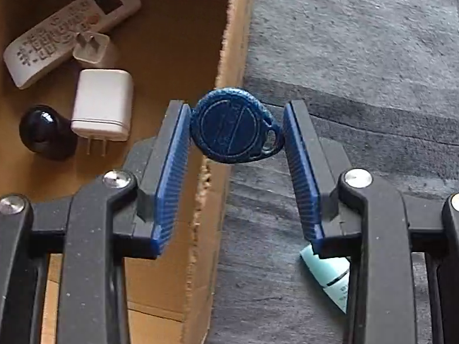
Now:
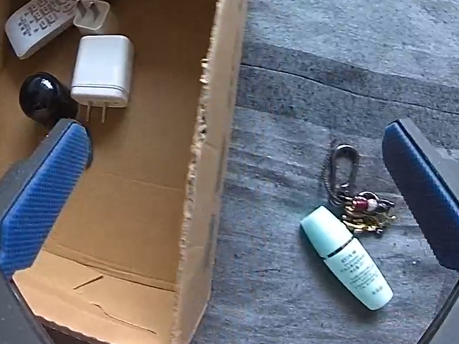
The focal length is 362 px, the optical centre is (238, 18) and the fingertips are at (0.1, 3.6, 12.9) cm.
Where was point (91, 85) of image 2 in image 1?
[91, 120]
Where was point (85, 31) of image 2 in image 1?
[84, 65]
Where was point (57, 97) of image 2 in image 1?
[57, 130]
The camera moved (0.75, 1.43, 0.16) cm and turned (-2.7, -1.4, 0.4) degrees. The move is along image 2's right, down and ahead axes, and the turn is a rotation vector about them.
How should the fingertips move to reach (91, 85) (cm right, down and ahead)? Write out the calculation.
In image 1: (91, 120)
Lens distortion: too large to triangulate
Estimated depth ≈ 24.1 cm
Right of the camera ≈ -10.5 cm
Down from the camera ≈ 4.8 cm
From the fingertips = (right, down, depth) − fingertips = (-10.5, 4.8, 24.1) − (0.1, 3.6, 12.9) = (-10.6, 1.2, 11.2) cm
Between the fingers? no
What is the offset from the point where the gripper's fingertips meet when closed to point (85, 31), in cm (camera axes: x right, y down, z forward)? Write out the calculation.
In image 1: (84, 65)
Lens distortion: too large to triangulate
Estimated depth ≈ 27.0 cm
Right of the camera ≈ -12.2 cm
Down from the camera ≈ 1.1 cm
From the fingertips = (right, down, depth) − fingertips = (-12.2, 1.1, 27.0) − (0.1, 3.6, 12.9) = (-12.3, -2.5, 14.1) cm
Between the fingers? no
